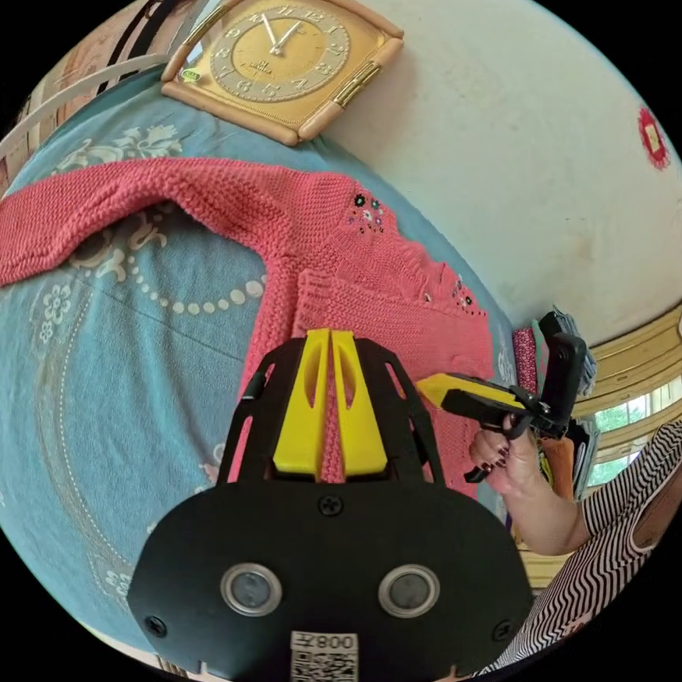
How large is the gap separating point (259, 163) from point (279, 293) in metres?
0.259

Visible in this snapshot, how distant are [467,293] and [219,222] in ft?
2.033

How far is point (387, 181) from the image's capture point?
526mm

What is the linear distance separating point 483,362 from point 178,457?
0.567 meters

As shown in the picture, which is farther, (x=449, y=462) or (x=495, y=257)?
(x=495, y=257)

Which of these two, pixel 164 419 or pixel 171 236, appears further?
pixel 171 236

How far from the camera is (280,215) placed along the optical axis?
22.5 centimetres

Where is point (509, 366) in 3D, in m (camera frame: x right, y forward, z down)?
(0.744, 0.795, 0.111)

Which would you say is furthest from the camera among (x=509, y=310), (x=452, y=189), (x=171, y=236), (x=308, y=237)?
(x=509, y=310)

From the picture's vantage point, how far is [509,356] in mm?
816

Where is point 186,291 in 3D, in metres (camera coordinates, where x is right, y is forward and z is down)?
(-0.152, 0.180, -0.049)

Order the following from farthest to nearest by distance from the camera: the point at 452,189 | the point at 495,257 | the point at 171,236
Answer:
1. the point at 495,257
2. the point at 452,189
3. the point at 171,236

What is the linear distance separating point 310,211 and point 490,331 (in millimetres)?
732

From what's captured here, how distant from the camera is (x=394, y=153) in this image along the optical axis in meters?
0.451

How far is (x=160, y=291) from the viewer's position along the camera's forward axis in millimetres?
162

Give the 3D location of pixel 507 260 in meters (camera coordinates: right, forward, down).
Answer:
(0.667, 0.691, -0.317)

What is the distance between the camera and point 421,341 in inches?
12.32

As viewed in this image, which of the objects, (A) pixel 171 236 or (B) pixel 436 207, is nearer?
(A) pixel 171 236

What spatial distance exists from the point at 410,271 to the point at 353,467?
409 millimetres

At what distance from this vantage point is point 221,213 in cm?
18.7

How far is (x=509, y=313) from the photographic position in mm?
969

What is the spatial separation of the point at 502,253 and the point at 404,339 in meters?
0.735

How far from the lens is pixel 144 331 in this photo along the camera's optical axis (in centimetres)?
14.7
